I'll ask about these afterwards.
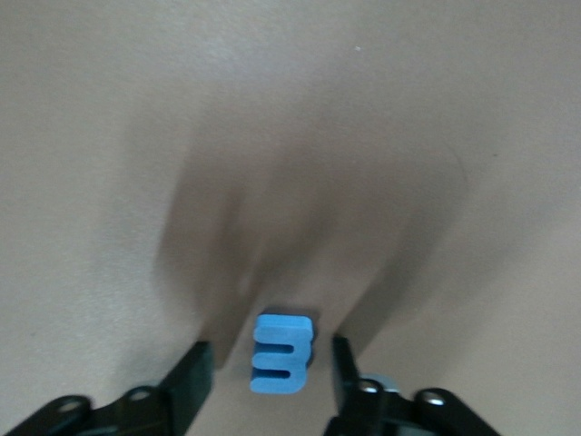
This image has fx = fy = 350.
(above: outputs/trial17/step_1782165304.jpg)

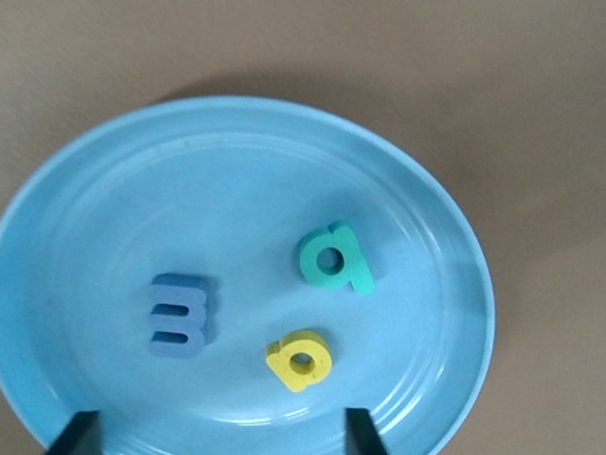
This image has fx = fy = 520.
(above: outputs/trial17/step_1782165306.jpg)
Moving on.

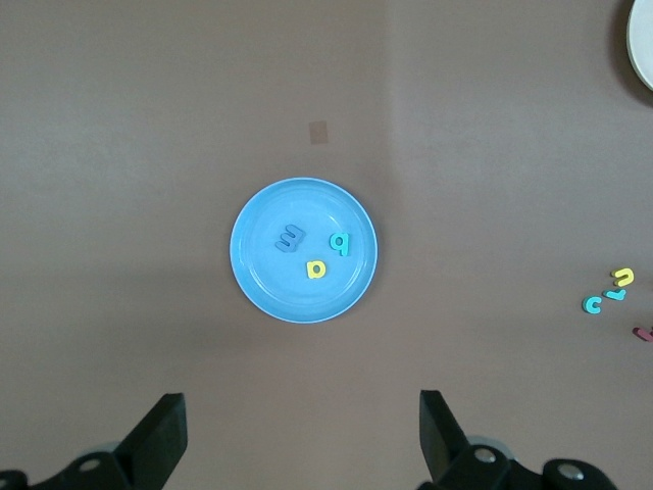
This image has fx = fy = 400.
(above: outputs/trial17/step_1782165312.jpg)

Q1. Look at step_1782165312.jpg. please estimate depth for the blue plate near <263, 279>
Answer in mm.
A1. 553 millimetres

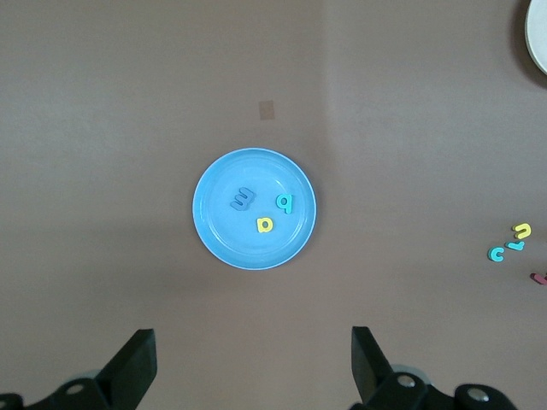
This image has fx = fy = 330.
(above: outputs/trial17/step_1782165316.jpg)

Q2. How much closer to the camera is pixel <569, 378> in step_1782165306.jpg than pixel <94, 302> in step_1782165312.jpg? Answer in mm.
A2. 322 millimetres

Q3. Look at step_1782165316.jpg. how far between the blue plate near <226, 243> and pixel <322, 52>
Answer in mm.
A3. 345 millimetres

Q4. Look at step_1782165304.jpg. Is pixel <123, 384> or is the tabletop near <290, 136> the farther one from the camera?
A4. pixel <123, 384>

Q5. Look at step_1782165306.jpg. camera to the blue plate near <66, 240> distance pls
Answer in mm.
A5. 192 millimetres

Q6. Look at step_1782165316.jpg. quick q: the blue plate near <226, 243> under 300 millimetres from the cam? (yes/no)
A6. no

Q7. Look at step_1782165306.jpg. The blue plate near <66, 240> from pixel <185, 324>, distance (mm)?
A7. 58 millimetres

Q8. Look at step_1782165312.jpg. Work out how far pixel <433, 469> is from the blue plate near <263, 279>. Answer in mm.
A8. 442 millimetres

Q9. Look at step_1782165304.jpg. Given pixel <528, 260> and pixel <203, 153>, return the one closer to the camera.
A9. pixel <203, 153>

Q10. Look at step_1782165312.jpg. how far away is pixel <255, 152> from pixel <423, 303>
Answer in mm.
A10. 316 millimetres

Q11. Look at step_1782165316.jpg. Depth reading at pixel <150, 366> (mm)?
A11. 144 millimetres

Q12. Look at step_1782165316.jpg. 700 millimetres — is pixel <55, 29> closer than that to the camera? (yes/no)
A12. yes

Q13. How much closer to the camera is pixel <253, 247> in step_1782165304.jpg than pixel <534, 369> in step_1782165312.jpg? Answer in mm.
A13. 439 millimetres

